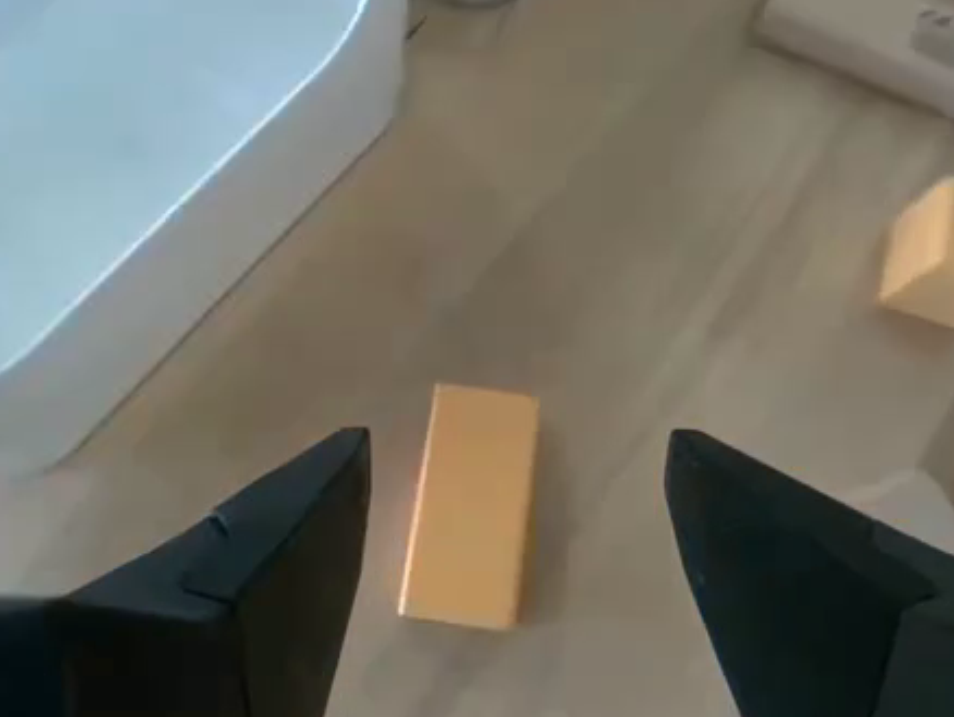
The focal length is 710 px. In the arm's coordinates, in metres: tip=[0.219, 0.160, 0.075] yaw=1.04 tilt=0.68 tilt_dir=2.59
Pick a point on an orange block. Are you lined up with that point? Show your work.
Orange block: pixel (465, 567)
Where the gripper would land if lowered vertically: (506, 509)
Offset right in the image ≈ -0.010 m
Offset up in the image ≈ -0.014 m
Image right, in the arm's axes = (cos(yaw), sin(yaw)) = (cos(1.04), sin(1.04)) = (0.506, 0.862)
Image up, in the arm's axes = (-sin(yaw), cos(yaw)) = (-0.862, 0.506)
Move = offset right × image right + offset up × image up = -0.010 × (0.506, 0.862) + (-0.014) × (-0.862, 0.506) = (0.007, -0.016) m
New position = tip + move = (0.219, 0.160) + (0.007, -0.016) = (0.226, 0.144) m
Distance to move = √(0.007² + (-0.016)²) = 0.017 m
Lined up (within 0.02 m)? 0.017 < 0.02, so yes
